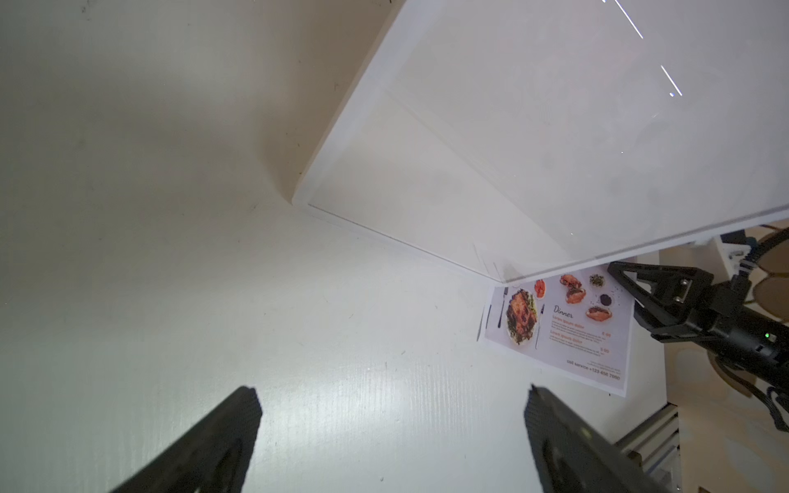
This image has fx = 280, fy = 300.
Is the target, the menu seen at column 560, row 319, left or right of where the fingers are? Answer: Right.
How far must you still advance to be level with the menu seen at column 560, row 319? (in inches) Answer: Approximately 8.6 in.
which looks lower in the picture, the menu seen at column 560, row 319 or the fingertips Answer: The fingertips.
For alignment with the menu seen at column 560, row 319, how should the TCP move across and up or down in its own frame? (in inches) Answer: Right by 8.6 in; down by 6.1 in.
